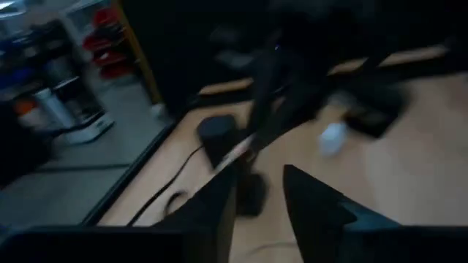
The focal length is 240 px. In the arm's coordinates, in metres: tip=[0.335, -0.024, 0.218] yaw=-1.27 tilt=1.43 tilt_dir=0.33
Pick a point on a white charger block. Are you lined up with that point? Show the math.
White charger block: at (332, 138)
Spot straight below the gripper: below the image
Error right in the image ≈ 0.127 m
Error up in the image ≈ 0.281 m
Image right, in the arm's axes = (cos(yaw), sin(yaw)) = (cos(-1.27), sin(-1.27)) = (0.296, -0.955)
Image up, in the arm's axes = (-sin(yaw), cos(yaw)) = (0.955, 0.296)
Move = error right * image right + error up * image up = 0.127 * (0.296, -0.955) + 0.281 * (0.955, 0.296) = (0.306, -0.038) m
New position = tip + move = (0.335, -0.024) + (0.306, -0.038) = (0.641, -0.062) m
Length of the move = sqrt(0.306^2 + (-0.038)^2) = 0.308 m
Lined up (within 0.02 m)? 0.308 >= 0.02, so no
